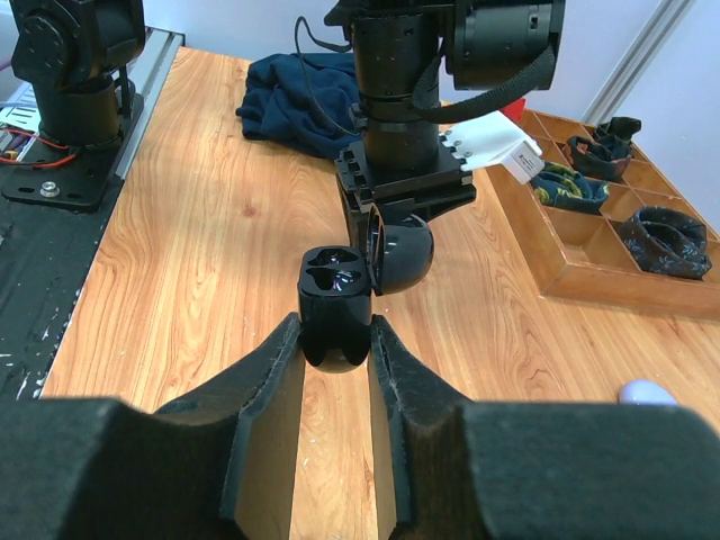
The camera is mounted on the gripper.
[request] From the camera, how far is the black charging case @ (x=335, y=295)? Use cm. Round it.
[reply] Approximately 11cm.
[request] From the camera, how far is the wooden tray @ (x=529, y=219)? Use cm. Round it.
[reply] Approximately 49cm.
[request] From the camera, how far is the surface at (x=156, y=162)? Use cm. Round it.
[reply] Approximately 44cm.
